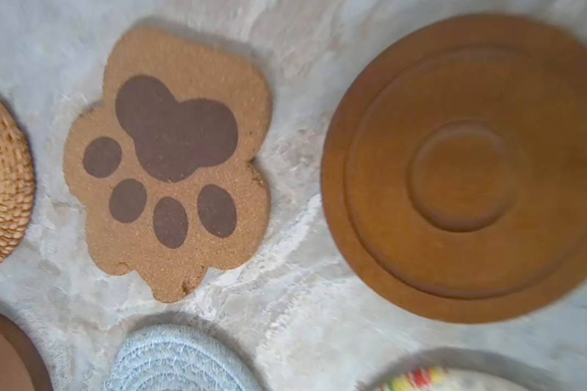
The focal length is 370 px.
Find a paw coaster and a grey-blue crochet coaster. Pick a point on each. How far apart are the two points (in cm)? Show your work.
Paw coaster: pixel (164, 179), depth ≈ 18.3 cm
Grey-blue crochet coaster: pixel (175, 368), depth ≈ 19.6 cm
Difference in the image plane ≈ 9.2 cm
Depth difference = 19.6 − 18.3 = 1.3 cm
Distance = √(difference in the image plane² + depth difference²) = √(9.2² + 1.3²) = 9.3 cm
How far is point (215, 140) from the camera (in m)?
0.17
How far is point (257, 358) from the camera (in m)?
0.19
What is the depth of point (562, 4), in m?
0.14
